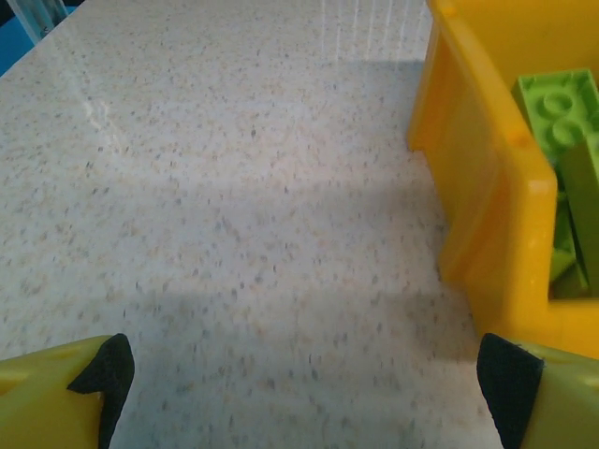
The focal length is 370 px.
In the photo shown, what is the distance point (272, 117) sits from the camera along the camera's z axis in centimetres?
24.9

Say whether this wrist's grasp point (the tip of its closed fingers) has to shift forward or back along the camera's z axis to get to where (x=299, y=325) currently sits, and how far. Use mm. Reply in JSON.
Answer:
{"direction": "forward", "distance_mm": 61}

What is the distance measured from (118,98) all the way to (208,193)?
133mm

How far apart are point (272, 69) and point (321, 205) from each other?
151 millimetres

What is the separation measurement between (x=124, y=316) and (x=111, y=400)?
0.082m

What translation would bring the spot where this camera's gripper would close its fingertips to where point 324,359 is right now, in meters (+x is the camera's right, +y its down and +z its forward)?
(0.009, 0.020, 0.052)

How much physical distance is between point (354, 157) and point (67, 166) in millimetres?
178

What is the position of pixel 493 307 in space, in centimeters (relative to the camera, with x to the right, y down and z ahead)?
(6.9, 3.0, 12.9)

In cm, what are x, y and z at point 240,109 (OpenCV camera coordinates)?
(-4.2, -8.0, 25.6)

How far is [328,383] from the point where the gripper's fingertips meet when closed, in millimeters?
54

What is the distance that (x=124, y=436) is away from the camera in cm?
13.0

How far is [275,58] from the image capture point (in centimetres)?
30.2

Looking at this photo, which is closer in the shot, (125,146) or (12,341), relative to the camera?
(12,341)

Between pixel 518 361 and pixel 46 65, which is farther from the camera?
pixel 46 65

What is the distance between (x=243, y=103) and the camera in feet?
0.857

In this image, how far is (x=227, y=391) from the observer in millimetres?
138

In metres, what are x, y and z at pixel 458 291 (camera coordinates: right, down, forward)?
(0.071, 0.030, 0.161)

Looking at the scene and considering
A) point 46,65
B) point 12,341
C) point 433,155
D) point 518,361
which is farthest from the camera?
point 46,65

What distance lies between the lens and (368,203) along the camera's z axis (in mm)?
196

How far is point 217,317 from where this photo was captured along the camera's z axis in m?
0.158

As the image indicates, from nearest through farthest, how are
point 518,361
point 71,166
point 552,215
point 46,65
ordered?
1. point 518,361
2. point 552,215
3. point 71,166
4. point 46,65

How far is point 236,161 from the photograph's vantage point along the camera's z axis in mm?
222

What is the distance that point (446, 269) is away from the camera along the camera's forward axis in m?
0.160

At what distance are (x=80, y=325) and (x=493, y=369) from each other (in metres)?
0.159

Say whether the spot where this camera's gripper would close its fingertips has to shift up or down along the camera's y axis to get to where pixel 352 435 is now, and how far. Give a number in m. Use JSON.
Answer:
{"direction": "down", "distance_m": 0.040}

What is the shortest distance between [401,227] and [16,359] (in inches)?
6.24

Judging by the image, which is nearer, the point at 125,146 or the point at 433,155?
the point at 433,155
